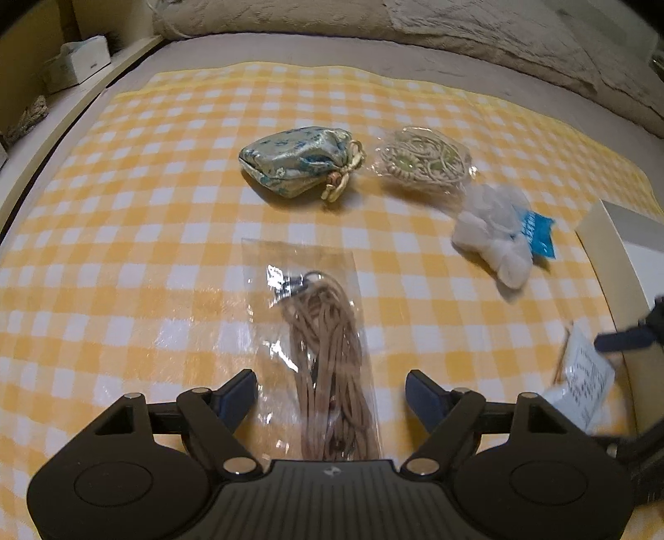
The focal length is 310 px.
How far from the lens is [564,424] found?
68 mm

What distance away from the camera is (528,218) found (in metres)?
0.229

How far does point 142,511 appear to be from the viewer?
40 mm

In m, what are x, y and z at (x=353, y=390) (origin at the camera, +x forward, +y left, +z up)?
(0.157, -0.012, -0.045)

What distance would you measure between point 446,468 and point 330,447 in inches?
3.64

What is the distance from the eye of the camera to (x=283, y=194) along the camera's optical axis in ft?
0.707

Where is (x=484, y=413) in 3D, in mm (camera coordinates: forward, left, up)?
(91, -52, -37)

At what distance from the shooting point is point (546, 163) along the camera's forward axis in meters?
0.305

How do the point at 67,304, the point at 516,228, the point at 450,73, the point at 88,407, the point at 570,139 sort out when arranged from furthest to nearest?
the point at 450,73, the point at 570,139, the point at 516,228, the point at 67,304, the point at 88,407

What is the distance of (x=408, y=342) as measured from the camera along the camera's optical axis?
0.606 ft

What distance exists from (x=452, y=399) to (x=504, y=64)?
0.843m

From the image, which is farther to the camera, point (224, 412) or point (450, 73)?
point (450, 73)

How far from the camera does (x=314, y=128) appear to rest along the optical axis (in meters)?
0.213

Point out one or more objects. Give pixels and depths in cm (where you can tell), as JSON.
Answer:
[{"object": "fluffy beige blanket", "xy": [456, 25]}, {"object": "yellow checked cloth", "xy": [124, 250], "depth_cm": 18.5}, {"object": "tissue box", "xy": [78, 62]}, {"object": "white gauze pouch", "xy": [493, 232], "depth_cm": 19.9}, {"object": "blue-patterned brocade pouch", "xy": [297, 166], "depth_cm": 19.6}]

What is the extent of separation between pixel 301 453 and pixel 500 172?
331 millimetres

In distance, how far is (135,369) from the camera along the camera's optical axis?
15.0 centimetres

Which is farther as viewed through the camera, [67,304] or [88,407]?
[67,304]

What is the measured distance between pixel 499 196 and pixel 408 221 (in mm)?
78
